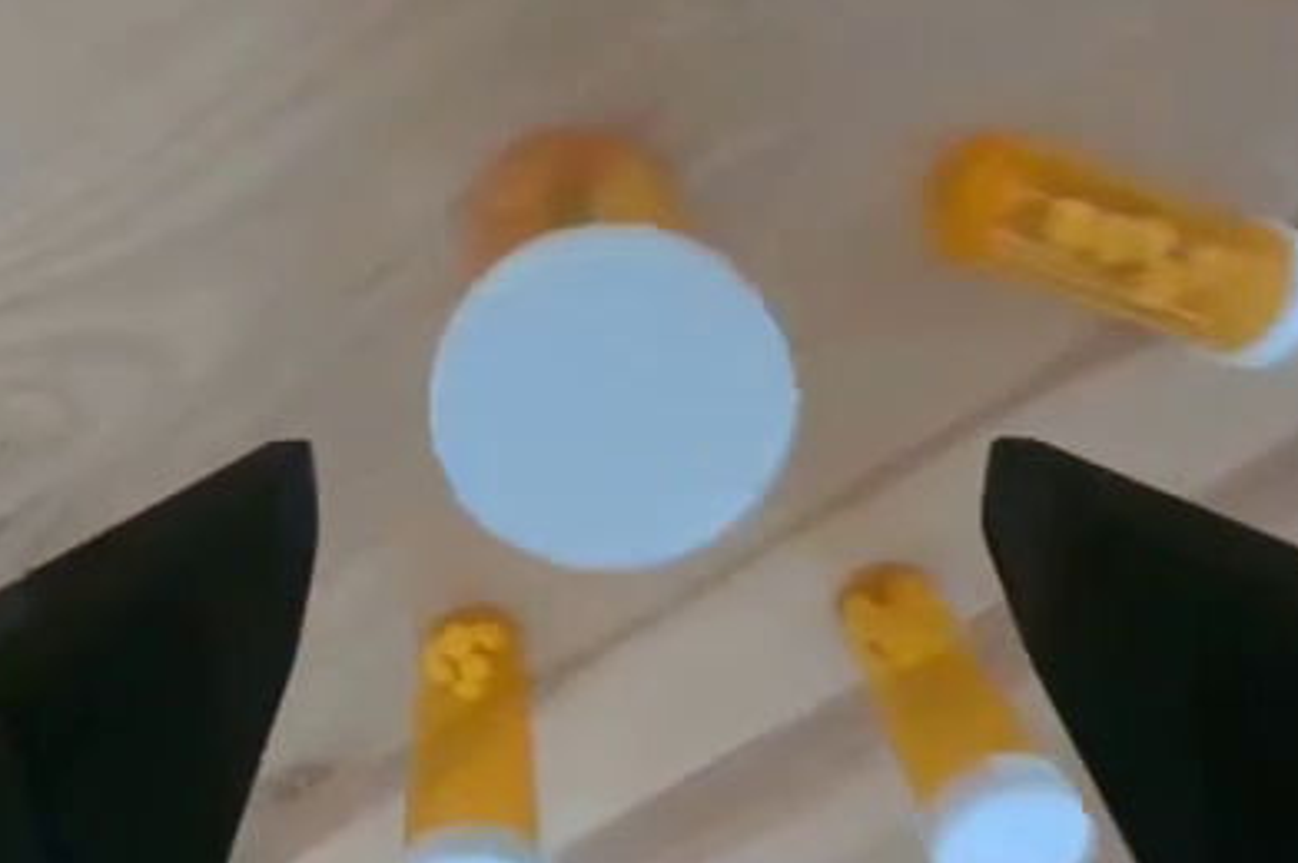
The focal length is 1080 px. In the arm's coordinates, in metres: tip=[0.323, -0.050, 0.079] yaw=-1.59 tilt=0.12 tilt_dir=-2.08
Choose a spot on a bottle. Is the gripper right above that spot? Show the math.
Bottle: pixel (1203, 273)
Spot straight below the gripper: (625, 397)
Offset right in the picture: about 0.107 m
Offset up in the picture: about -0.007 m (measured in the arm's xy plane; from this camera angle, the point appears above the landing spot)
Picture right, in the arm's axes = (cos(yaw), sin(yaw)) = (cos(-1.59), sin(-1.59)) = (-0.019, -1.000)
Picture up, in the arm's axes = (-sin(yaw), cos(yaw)) = (1.000, -0.019)
Move = offset right * picture right + offset up * picture up = 0.107 * (-0.019, -1.000) + (-0.007) * (1.000, -0.019) = (-0.009, -0.107) m
New position = tip + move = (0.323, -0.050) + (-0.009, -0.107) = (0.314, -0.157) m
Distance to move = sqrt((-0.009)^2 + (-0.107)^2) = 0.107 m
Lined up (within 0.02 m)? 0.107 >= 0.02, so no
